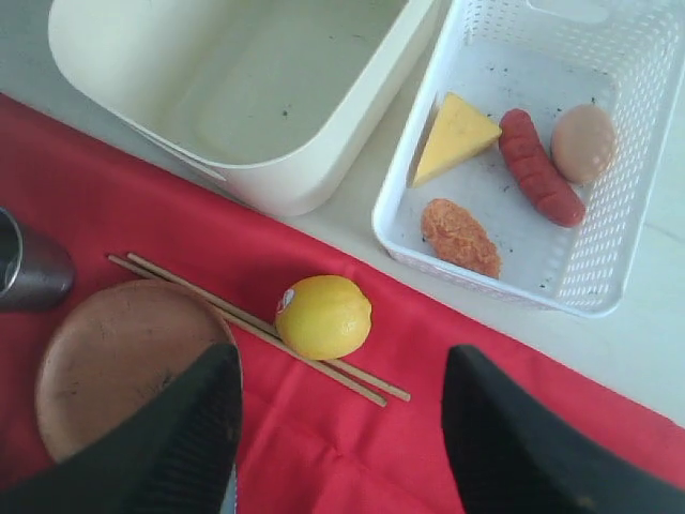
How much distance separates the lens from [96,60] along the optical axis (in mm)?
338

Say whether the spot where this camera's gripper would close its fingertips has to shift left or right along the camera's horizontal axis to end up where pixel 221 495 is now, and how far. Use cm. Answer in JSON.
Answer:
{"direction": "left", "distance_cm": 2.5}

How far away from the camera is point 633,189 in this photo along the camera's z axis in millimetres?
320

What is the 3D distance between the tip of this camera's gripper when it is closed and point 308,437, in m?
0.273

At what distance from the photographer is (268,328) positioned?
389mm

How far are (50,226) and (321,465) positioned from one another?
27.7cm

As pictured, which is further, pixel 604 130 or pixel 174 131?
pixel 174 131

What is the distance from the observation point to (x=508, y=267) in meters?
0.387

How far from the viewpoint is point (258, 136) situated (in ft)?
1.401

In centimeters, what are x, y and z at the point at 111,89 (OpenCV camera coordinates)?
(-15.5, -9.9, 36.0)

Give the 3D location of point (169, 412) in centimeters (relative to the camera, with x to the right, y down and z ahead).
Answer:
(-2.7, 2.8, 8.6)

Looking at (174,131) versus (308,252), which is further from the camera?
(174,131)

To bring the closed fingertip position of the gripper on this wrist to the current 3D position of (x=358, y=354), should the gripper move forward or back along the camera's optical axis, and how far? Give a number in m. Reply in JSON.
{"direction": "forward", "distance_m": 0.260}

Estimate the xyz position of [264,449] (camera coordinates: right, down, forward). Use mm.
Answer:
(-53, 149, 371)

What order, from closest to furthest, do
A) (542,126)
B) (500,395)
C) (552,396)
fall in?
(500,395)
(552,396)
(542,126)

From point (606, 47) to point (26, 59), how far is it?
0.472 meters

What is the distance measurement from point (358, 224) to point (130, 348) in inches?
7.55

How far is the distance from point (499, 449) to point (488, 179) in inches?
13.29

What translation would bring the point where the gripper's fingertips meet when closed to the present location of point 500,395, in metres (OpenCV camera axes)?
(0.026, -0.006, -0.028)

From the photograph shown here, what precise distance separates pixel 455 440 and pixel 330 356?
245 mm

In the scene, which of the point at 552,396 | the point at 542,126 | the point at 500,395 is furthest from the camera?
the point at 542,126

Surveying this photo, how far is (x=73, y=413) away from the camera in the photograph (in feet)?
1.247

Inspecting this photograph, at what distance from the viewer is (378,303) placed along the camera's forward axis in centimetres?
38.2

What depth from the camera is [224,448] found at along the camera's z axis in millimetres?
104

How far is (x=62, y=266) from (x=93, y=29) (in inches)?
6.81

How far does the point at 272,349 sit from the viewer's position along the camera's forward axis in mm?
387

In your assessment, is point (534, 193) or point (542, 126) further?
point (542, 126)
